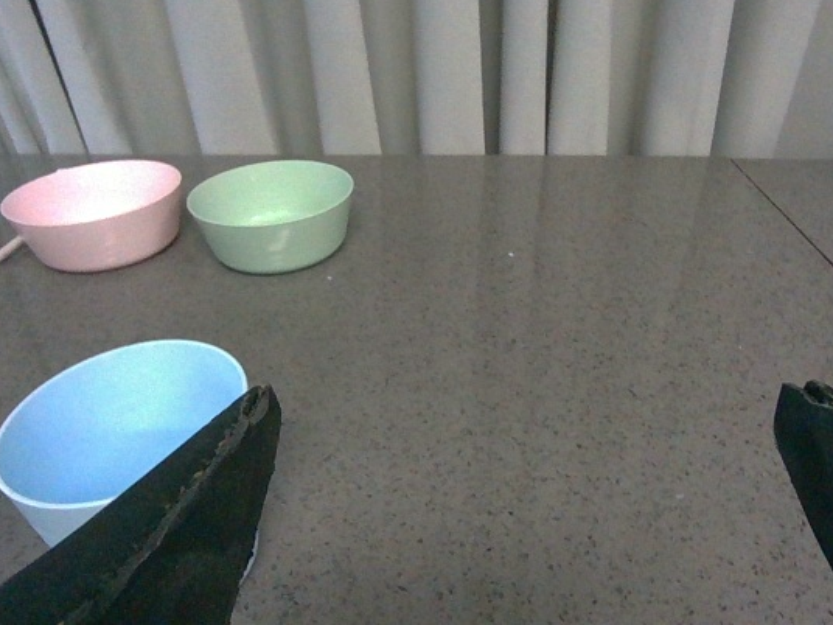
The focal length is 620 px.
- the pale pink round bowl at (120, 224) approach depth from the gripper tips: 30.2 centimeters
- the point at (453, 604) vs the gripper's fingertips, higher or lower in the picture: lower
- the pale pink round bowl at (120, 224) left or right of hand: left
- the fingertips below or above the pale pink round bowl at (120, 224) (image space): below
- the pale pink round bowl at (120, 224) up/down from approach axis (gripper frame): down by 12.2 centimeters
